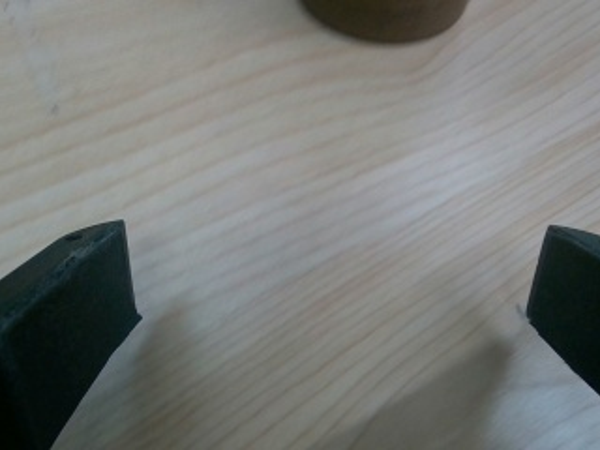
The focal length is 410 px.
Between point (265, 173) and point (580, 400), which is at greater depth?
point (265, 173)
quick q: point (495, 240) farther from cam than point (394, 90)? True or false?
False
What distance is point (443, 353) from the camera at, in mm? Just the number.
102
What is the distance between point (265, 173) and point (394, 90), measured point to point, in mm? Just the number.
56
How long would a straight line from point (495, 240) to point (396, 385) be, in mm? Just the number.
51
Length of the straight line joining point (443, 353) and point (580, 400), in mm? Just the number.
33
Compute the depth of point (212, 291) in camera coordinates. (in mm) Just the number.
107
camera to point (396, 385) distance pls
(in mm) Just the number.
98
